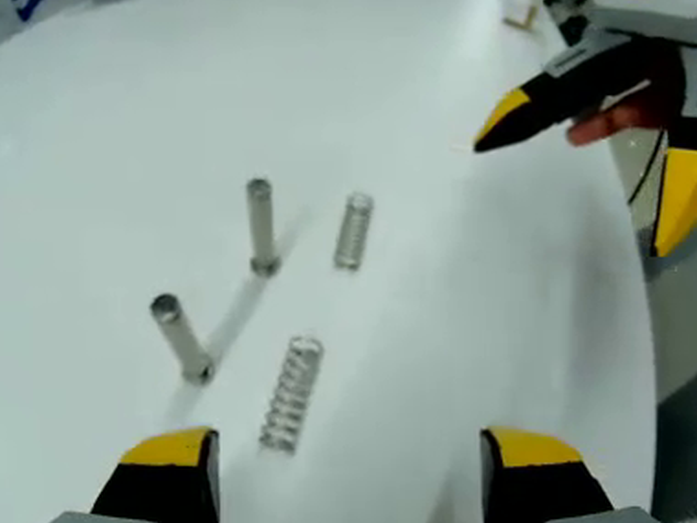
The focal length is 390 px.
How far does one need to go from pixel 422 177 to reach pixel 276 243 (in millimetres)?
124

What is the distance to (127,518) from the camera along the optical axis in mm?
57

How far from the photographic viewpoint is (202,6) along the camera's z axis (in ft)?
1.848

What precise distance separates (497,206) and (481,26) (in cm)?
57.3

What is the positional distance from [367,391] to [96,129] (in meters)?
0.321

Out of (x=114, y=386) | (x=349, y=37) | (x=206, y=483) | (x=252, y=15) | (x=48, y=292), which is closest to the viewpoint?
(x=206, y=483)

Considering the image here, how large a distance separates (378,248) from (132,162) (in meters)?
0.200

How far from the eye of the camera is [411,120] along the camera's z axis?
13.23 inches

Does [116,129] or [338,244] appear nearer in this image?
[338,244]

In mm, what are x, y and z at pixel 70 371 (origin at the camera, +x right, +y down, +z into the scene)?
(-142, 58, 157)

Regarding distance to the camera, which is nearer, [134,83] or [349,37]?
[134,83]

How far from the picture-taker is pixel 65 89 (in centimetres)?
34.1

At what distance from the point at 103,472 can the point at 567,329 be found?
0.852ft

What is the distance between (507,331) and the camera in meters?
0.203

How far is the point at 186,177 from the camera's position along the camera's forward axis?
0.257 metres

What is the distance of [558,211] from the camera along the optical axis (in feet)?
0.909

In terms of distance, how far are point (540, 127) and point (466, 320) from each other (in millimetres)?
124

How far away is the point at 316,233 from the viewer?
0.234 m

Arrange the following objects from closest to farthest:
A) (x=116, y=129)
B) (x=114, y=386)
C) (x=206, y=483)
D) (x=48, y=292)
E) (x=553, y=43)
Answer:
1. (x=206, y=483)
2. (x=114, y=386)
3. (x=48, y=292)
4. (x=116, y=129)
5. (x=553, y=43)

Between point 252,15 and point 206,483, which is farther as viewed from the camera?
point 252,15

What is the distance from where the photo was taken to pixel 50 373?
0.154 meters

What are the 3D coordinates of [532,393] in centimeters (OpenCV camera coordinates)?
(9.7, 7.0, 18.0)

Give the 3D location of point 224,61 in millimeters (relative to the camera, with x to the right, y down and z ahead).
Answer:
(-142, -229, 390)
